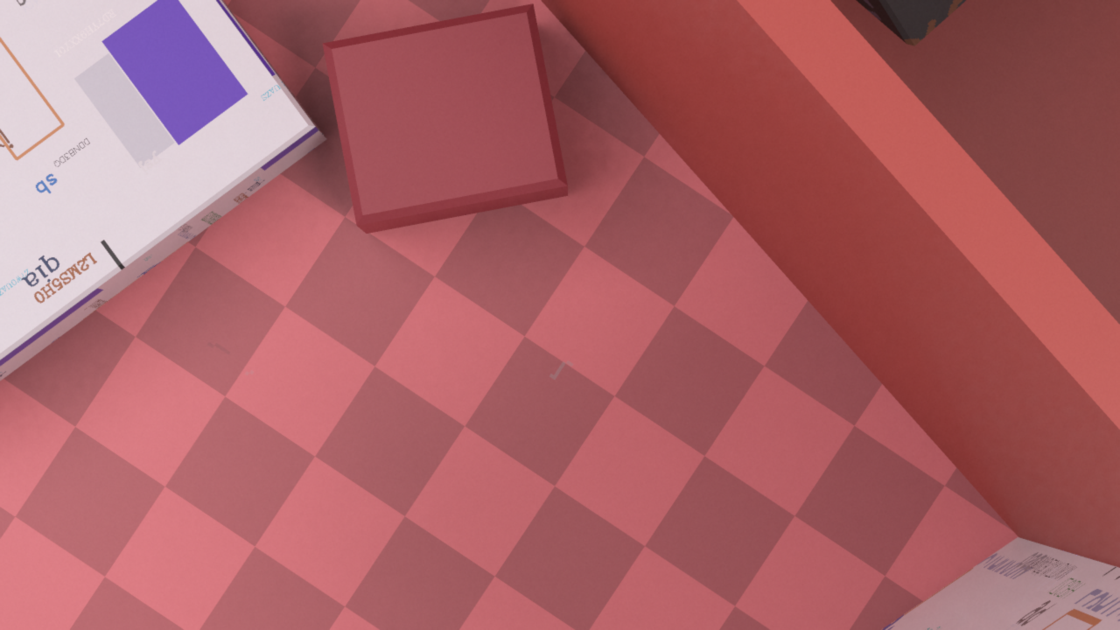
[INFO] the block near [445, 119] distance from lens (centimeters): 56
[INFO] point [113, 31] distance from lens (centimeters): 56
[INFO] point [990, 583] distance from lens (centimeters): 55
